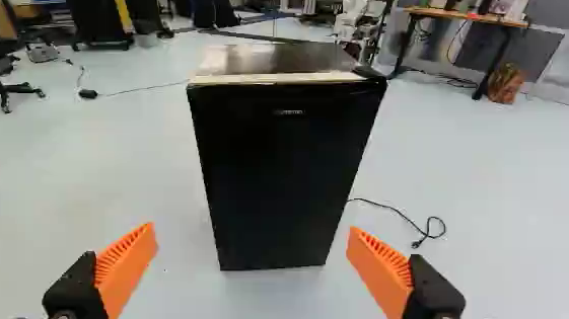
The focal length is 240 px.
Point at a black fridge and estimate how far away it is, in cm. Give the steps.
Pixel: (285, 168)
Edges: (200, 159), (363, 152)
Size in pixels = √((363 - 200)² + (159 - 152)²) = 163 px
Physical size ≈ 46.1 cm
Depth = focal length × physical size / size in pixels = 240 × 46.1 / 163 = 67.9 cm
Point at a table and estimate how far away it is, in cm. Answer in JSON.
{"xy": [468, 17], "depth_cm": 227.1}
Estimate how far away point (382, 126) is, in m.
2.103
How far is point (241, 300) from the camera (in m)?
0.949
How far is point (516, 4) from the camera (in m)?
2.047
